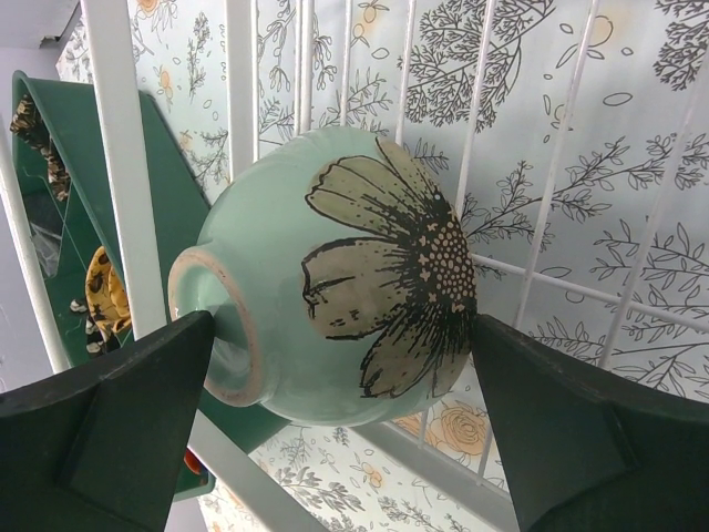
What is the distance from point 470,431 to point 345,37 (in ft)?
0.658

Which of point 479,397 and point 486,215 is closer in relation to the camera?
point 486,215

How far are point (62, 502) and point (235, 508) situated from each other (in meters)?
0.444

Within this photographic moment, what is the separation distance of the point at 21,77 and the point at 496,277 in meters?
0.323

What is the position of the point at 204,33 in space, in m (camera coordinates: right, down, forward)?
(-0.091, -0.151, 0.276)

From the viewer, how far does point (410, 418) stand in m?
0.242

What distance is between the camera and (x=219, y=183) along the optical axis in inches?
12.17

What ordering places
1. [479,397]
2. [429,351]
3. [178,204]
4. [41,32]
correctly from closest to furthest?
[429,351] → [479,397] → [178,204] → [41,32]

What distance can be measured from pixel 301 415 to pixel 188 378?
0.037 meters

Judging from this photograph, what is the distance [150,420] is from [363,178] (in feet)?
0.294

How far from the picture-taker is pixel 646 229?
14.2cm

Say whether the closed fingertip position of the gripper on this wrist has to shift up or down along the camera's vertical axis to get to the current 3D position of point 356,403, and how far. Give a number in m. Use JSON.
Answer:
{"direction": "down", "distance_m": 0.023}

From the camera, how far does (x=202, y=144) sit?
31.1cm

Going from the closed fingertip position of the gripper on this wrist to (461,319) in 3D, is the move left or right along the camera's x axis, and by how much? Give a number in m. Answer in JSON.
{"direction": "right", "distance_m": 0.040}

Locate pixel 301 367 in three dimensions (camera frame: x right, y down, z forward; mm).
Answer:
(-13, 28, 126)

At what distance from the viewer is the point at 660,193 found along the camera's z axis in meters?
0.137

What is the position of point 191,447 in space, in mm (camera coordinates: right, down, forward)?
(-68, 78, 190)

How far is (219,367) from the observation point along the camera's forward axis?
144mm

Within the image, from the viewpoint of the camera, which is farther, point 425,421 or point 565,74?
point 425,421

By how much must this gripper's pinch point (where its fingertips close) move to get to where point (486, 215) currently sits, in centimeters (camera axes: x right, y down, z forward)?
(6.0, -4.1, 3.1)

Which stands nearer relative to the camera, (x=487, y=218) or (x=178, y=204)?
(x=487, y=218)

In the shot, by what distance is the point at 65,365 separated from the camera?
15.9cm

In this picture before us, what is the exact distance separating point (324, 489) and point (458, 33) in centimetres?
30.7

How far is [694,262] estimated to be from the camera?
0.449ft

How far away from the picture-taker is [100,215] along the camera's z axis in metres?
0.262

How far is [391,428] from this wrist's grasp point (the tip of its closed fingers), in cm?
13.2

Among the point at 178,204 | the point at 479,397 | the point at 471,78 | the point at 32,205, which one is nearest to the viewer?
the point at 471,78
